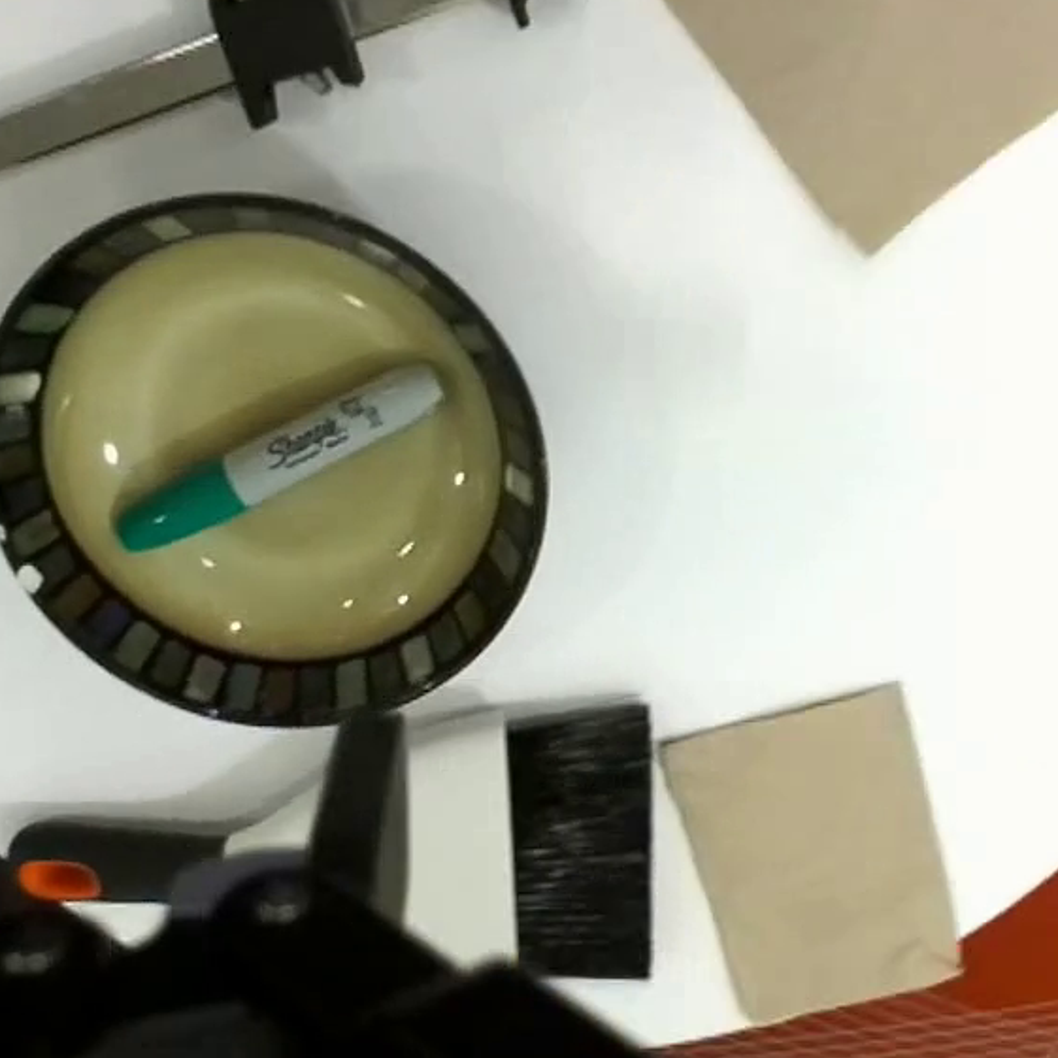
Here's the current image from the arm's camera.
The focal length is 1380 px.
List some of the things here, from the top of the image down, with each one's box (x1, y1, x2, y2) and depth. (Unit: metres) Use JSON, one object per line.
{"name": "teal Sharpie marker", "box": [117, 364, 443, 553], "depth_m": 0.520}
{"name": "brown paper napkin", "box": [662, 685, 960, 1022], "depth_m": 0.644}
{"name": "black bristle brush", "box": [507, 703, 653, 979], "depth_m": 0.610}

